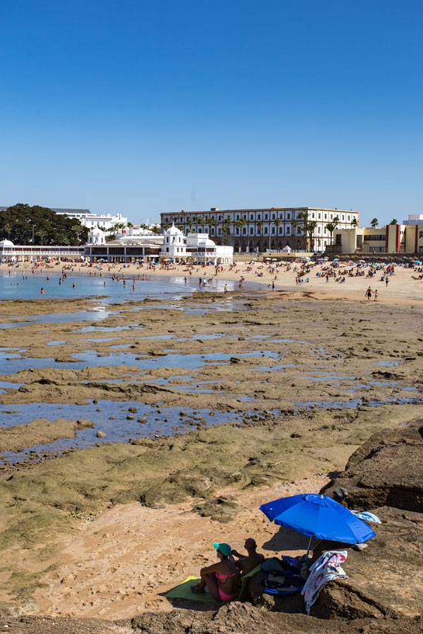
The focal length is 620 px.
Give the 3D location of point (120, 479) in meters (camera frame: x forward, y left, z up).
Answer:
(12.55, 1.83, -3.29)

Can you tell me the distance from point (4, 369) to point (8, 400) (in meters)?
5.20

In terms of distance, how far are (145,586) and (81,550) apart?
5.23 ft

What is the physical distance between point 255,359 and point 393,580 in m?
19.6

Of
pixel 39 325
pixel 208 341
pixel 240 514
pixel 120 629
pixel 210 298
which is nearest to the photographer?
pixel 120 629

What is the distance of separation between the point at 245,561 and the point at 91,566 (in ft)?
8.42

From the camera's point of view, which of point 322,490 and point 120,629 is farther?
point 322,490

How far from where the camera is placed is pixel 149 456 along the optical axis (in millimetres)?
13805

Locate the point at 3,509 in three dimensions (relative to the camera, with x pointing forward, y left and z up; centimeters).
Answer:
(1108, 370, -343)

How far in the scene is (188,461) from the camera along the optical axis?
13.6 meters

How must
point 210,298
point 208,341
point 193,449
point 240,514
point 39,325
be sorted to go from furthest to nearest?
point 210,298 → point 39,325 → point 208,341 → point 193,449 → point 240,514

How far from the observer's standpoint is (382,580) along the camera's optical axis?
6701mm

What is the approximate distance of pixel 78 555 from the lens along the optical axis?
31.1ft

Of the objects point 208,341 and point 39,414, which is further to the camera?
point 208,341

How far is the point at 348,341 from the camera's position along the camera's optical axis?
31.5m

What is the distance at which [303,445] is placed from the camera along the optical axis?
14725 millimetres

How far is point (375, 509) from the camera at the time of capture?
8.81m

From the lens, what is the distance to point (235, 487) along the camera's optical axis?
12.2 m

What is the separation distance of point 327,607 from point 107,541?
452cm

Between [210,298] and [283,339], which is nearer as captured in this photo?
[283,339]

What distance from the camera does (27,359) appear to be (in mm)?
26737

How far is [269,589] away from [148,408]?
1196cm

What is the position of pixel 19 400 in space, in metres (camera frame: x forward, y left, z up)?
(19.78, 6.07, -2.64)
